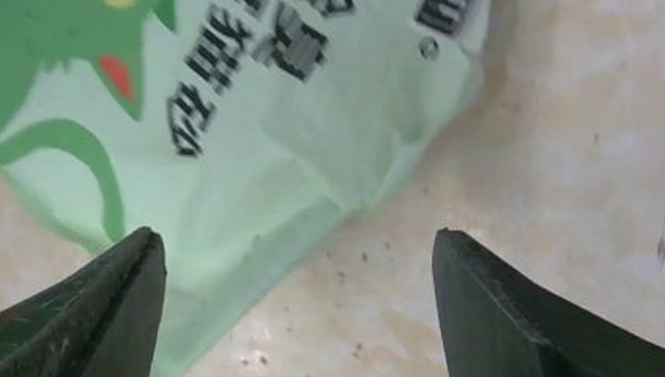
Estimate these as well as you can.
- lens-to-point <347, 256> distance (cm): 30.9
- distance camera to point <405, 201> (cm): 29.5
- distance between point <659, 223> and point <405, 201> (cm): 9.9
- depth at point <659, 223> (cm): 25.8
- point <55, 259> depth estimate (cm): 37.5
- point <115, 202> distance to camera (cm): 28.3
- point <158, 194> camera distance (cm): 27.2
- camera-to-point <396, 117> distance (cm): 24.1
